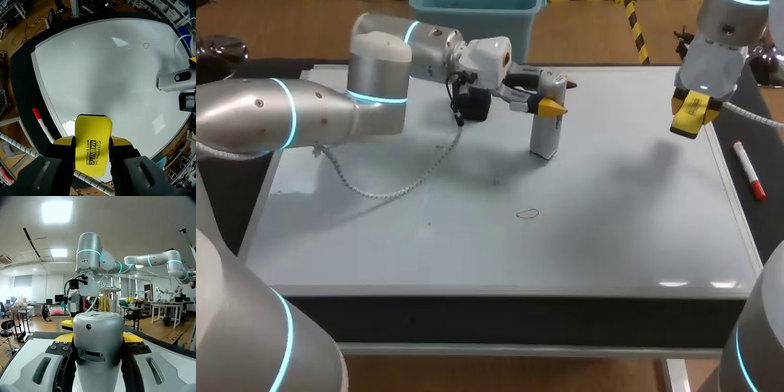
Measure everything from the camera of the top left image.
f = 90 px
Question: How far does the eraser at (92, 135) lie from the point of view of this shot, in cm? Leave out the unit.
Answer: 9.9

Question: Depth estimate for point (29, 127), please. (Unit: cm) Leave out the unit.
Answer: 20.4

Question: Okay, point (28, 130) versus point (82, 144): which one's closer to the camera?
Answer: point (82, 144)

